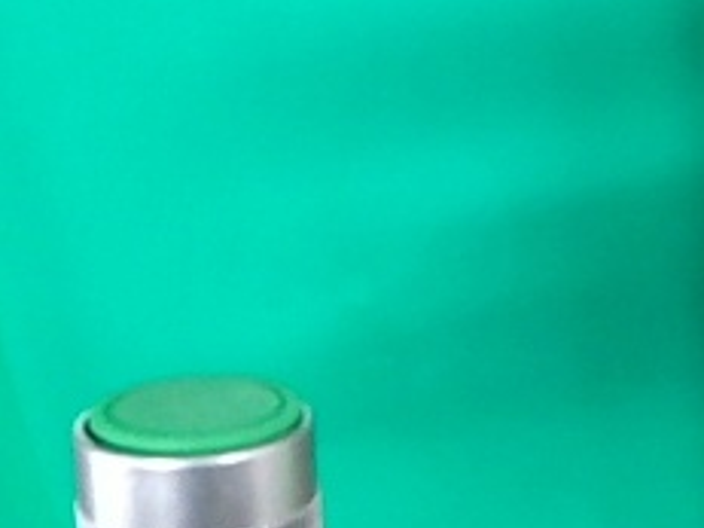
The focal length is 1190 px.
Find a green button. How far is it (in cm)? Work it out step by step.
Location: (199, 413)
Edges: (89, 418), (300, 418)
Span in pixels = 300 - 89 = 211 px
Physical span ~ 2.5 cm
Distance from the camera = focal length * physical span / span in pixels = 1190 * 2.5 / 211 = 14.1 cm
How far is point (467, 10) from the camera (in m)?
0.311
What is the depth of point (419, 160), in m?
0.328
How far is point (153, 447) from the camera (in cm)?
12.9
